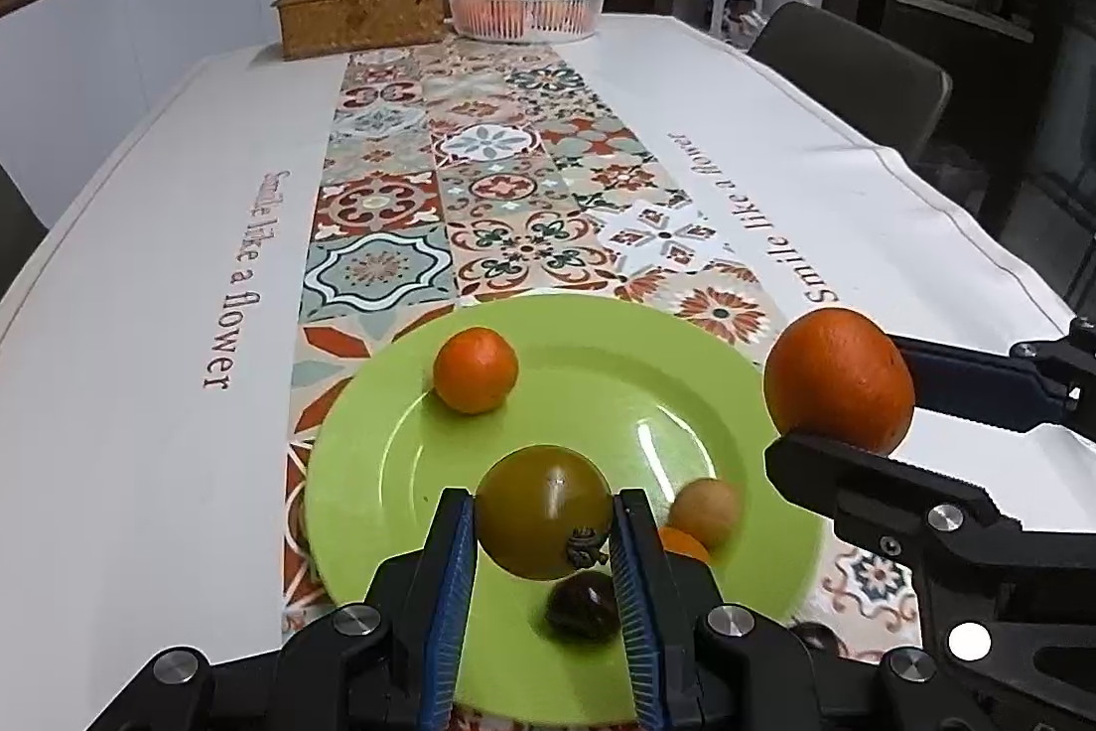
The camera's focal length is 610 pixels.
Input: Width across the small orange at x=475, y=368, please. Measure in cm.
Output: 3.7 centimetres, roughly.
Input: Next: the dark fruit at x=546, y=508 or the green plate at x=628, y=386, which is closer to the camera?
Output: It's the dark fruit.
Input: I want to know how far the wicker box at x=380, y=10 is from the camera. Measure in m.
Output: Roughly 0.798 metres from the viewpoint.
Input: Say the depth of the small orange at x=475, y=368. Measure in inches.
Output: Maybe 10.7 inches.
